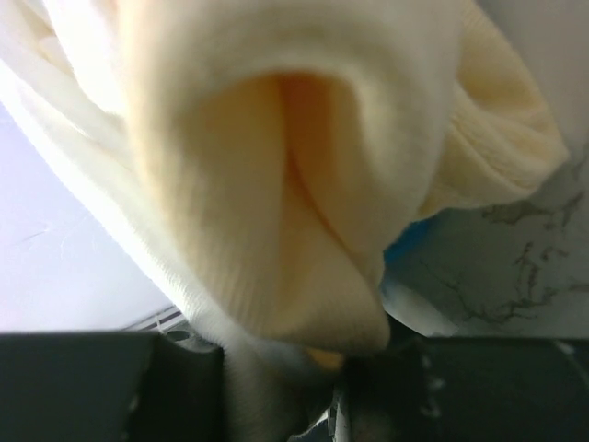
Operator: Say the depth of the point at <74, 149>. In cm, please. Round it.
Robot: roughly 7cm
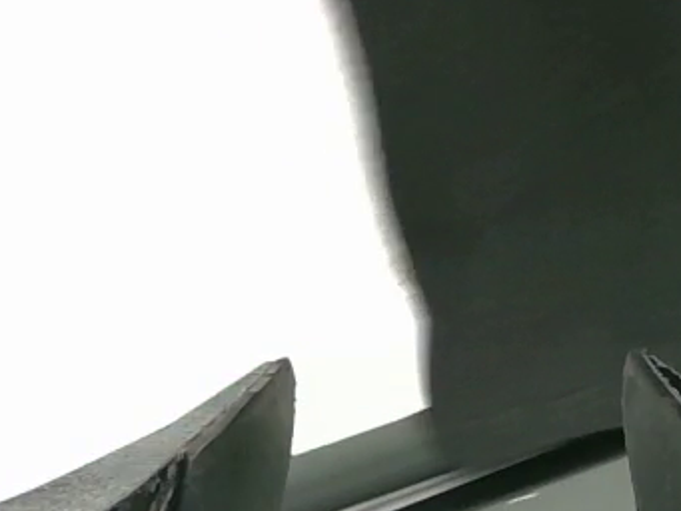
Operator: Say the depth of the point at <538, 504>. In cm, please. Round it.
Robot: roughly 24cm
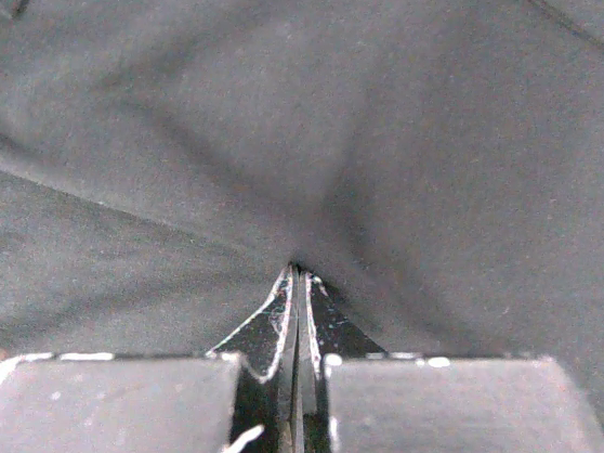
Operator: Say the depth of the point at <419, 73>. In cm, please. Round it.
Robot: roughly 13cm
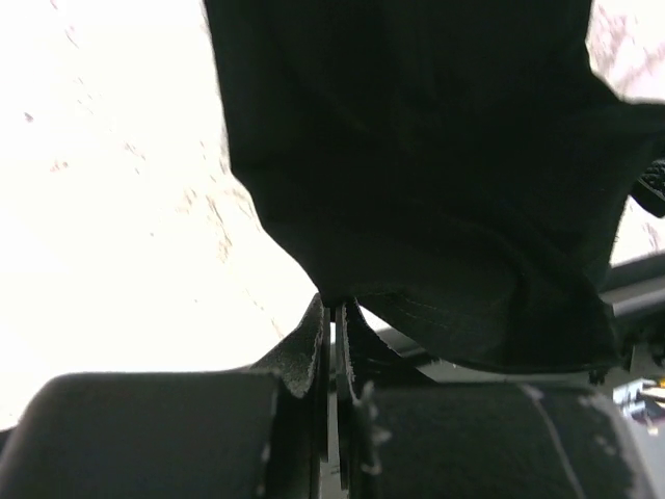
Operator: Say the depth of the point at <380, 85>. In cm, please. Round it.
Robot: roughly 20cm
